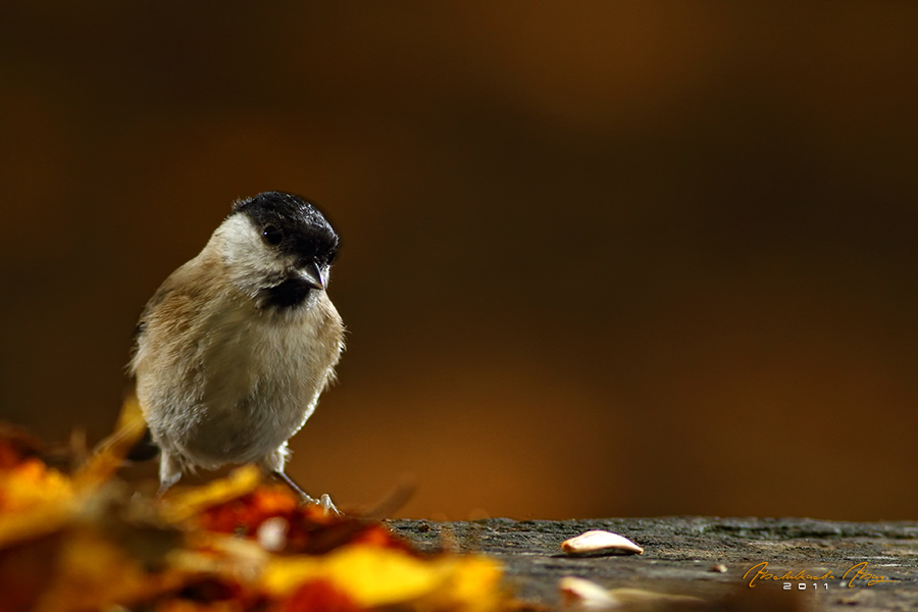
<question>For a two-finger grasp, how wide is the perched bird near (241, 342)? Report lengths in centimeters. Answer in JSON.</question>
<answer>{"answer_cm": 4.4}</answer>
<question>What's the depth to the perched bird near (241, 342)? Report lengths in centimeters. Answer in JSON.</question>
<answer>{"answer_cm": 27.9}</answer>
<question>Tell me how long the white seed fragment near (600, 544) is, end to end. Report lengths in centimeters. Answer in JSON.</question>
<answer>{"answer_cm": 1.4}</answer>
<question>Estimate the camera's range to the white seed fragment near (600, 544). Report lengths in centimeters. Answer in JSON.</question>
<answer>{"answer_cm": 22.2}</answer>
